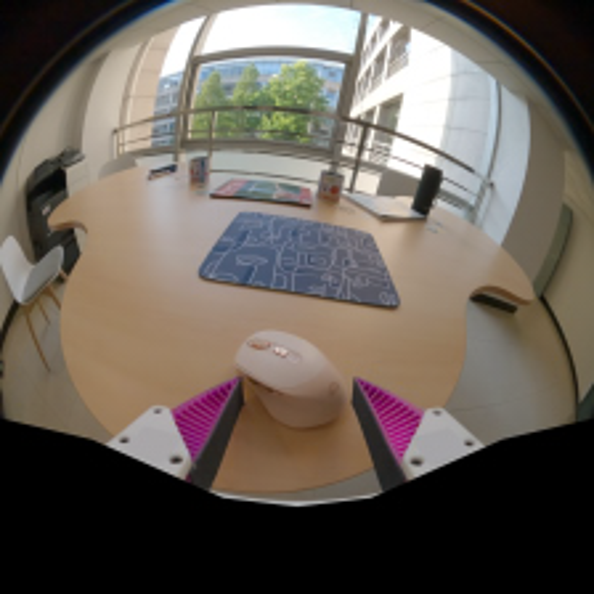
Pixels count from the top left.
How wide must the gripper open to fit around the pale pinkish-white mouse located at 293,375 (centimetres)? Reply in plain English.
In reality, the pale pinkish-white mouse located at 293,375 is 7.1 cm wide.
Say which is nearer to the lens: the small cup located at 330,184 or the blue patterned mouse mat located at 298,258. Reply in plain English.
Looking at the small cup located at 330,184 and the blue patterned mouse mat located at 298,258, the camera sits closer to the blue patterned mouse mat.
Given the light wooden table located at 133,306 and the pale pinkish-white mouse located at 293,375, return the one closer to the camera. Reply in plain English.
Looking at the light wooden table located at 133,306 and the pale pinkish-white mouse located at 293,375, the camera sits closer to the pale pinkish-white mouse.
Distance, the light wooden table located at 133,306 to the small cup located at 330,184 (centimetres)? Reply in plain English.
The real-world distance between the light wooden table located at 133,306 and the small cup located at 330,184 is approximately 57.7 cm.
